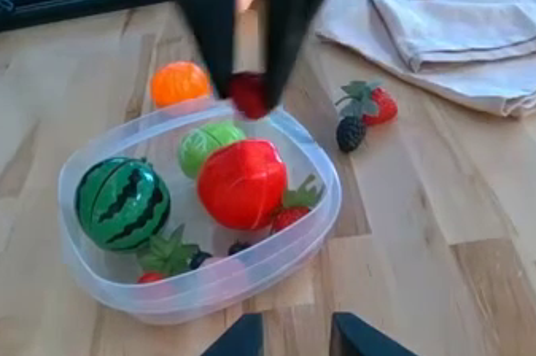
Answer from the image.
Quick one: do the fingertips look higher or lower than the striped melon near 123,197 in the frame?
lower
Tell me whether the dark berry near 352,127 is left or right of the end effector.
right
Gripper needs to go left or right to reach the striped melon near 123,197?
left
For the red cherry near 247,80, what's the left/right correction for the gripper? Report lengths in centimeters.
1.5 centimeters left
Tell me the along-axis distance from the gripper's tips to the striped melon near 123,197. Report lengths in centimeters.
19.9 centimeters
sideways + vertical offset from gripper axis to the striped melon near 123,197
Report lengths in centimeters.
8.9 centimeters left, 2.3 centimeters down
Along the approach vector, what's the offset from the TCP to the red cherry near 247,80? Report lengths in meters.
0.174 meters
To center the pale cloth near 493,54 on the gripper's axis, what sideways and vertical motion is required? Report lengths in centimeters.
19.3 centimeters right, 5.7 centimeters up
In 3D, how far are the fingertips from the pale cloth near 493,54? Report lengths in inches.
16.8 inches
